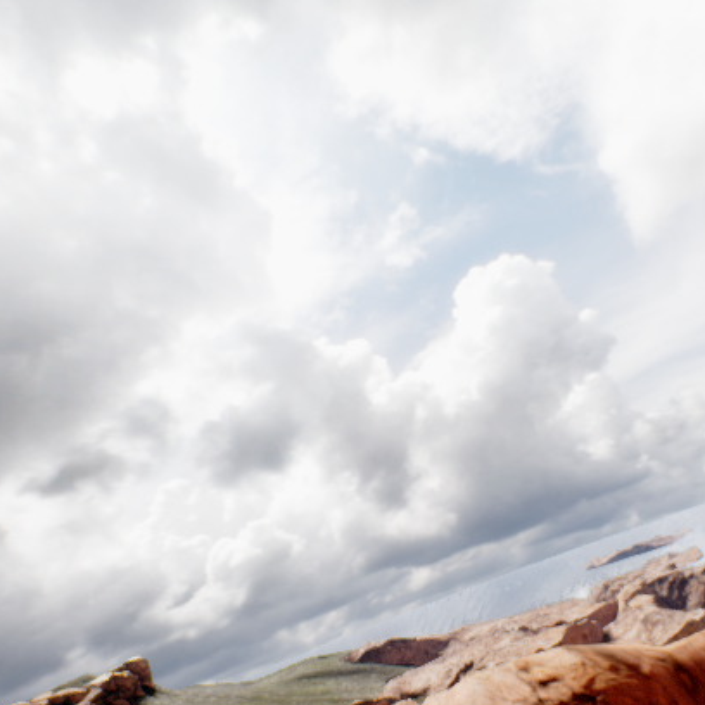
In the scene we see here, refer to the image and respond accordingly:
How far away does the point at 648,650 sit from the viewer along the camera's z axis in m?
14.6

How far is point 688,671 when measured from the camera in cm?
1385

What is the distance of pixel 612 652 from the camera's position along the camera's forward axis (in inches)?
563

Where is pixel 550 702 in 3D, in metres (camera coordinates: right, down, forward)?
(5.10, 8.99, 12.97)

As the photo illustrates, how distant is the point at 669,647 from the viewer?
1647 cm

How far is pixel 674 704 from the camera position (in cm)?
1267

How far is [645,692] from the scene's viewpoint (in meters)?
12.7

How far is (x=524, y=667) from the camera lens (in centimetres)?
1441

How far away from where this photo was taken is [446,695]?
1479 centimetres

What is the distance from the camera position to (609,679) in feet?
42.8
